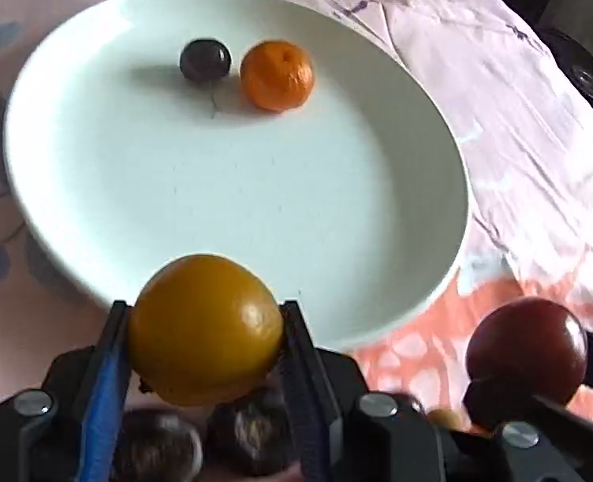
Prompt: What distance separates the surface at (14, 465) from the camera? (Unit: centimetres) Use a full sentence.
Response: The surface at (14, 465) appears at a camera distance of 5.8 centimetres.

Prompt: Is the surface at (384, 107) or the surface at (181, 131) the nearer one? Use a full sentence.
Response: From the camera's viewpoint, the closer of the surface at (384, 107) and the surface at (181, 131) is the surface at (181, 131).

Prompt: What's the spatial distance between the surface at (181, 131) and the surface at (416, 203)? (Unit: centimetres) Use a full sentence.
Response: The 3D distance between the surface at (181, 131) and the surface at (416, 203) comes to 14.1 centimetres.

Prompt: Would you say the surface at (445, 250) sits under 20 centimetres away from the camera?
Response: No.

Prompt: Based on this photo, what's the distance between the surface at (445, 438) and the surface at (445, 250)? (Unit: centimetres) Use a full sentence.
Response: A string stretched from the surface at (445, 438) to the surface at (445, 250) would measure 17.0 centimetres.

